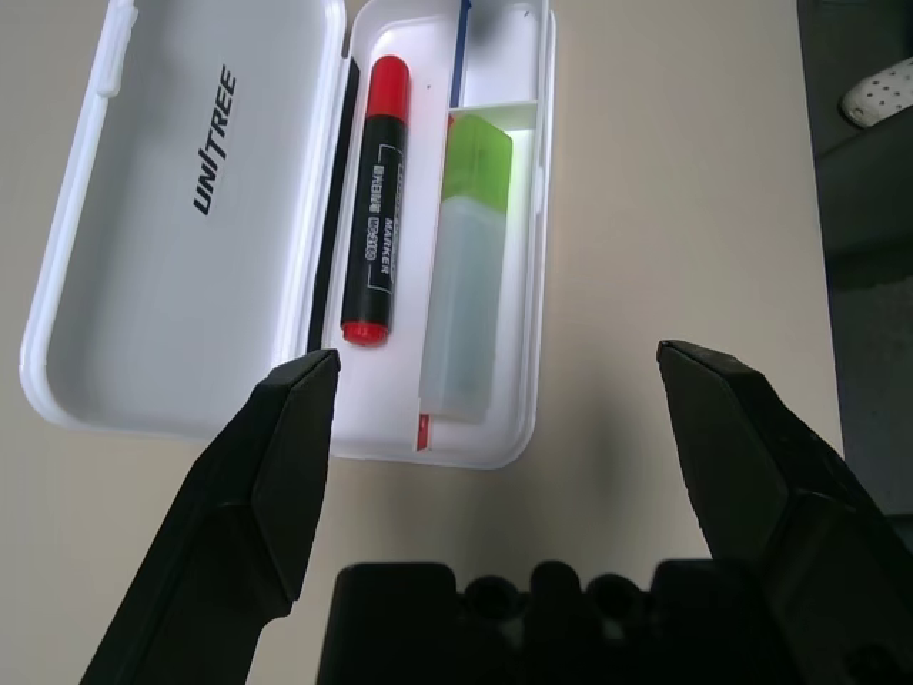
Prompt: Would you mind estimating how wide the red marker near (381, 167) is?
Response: About 0.018 m.

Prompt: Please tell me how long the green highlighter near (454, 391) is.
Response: About 0.114 m.

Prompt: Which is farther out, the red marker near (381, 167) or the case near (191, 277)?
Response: The red marker.

